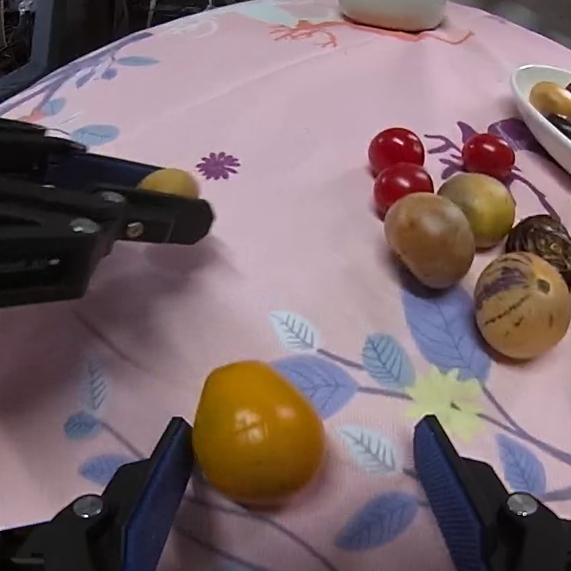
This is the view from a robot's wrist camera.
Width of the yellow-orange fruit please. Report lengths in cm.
Something like 4.0 cm.
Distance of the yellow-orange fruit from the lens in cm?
The depth is 10.3 cm.
